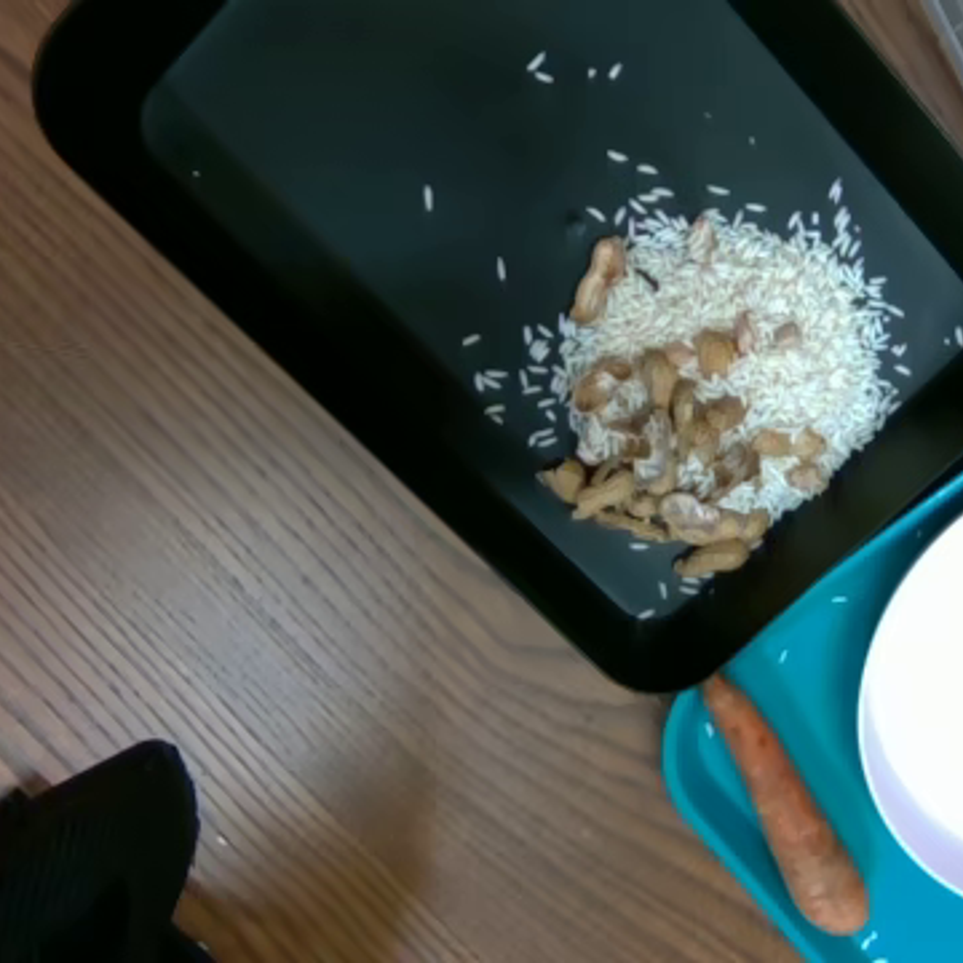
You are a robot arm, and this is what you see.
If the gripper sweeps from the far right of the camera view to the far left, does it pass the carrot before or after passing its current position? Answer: Before
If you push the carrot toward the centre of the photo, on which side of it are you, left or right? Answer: Right
